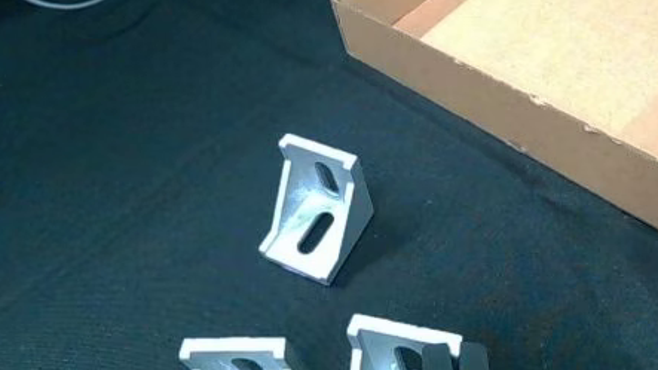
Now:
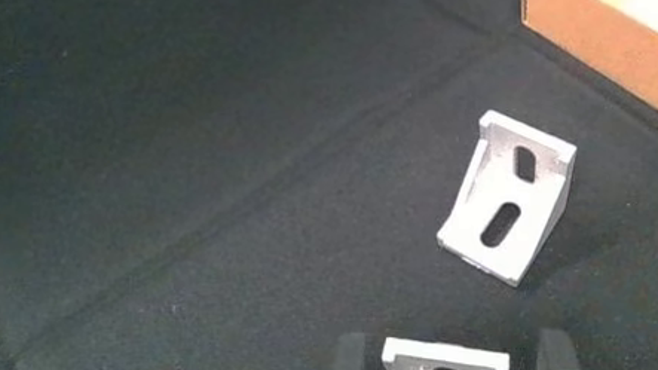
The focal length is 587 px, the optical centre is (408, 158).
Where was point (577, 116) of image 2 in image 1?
[390, 130]
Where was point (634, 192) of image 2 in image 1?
[435, 190]
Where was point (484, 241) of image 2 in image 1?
[301, 249]
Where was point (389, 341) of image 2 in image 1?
[186, 341]
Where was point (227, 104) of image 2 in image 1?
[80, 156]
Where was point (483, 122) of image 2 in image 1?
[282, 144]
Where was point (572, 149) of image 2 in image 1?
[353, 158]
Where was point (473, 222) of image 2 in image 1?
[291, 233]
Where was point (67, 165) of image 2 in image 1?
out of view
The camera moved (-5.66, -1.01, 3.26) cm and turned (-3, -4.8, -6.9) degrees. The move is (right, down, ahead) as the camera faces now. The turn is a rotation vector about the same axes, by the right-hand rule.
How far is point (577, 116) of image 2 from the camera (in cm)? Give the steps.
Match in image 1: (390, 130)
Lens distortion: small
Without the rotation = (390, 130) rotated by (3, 4.8, 6.9) degrees = (445, 100)
Shift in x = 445 − 577 = -132 px
Pixels from centre = 445 − 408 = 37 px
Depth = (focal length × move right − pixels from centre × move ahead) / shift = (587 × (-5.66) − 37 × 3.26) / (-132) = (-3322.42 − 120.62) / (-132) = -3443.04 / (-132) = 26.1 cm
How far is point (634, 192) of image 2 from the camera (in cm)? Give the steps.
Match in image 1: (435, 190)
Lens distortion: small
Without the rotation = (435, 190) rotated by (3, 4.8, 6.9) degrees = (482, 165)
Shift in x = 482 − 634 = -152 px
Pixels from centre = 482 − 408 = 74 px
Depth = (focal length × move right − pixels from centre × move ahead) / shift = (587 × (-5.66) − 74 × 3.26) / (-152) = (-3322.42 − 241.24) / (-152) = -3563.66 / (-152) = 23.4 cm
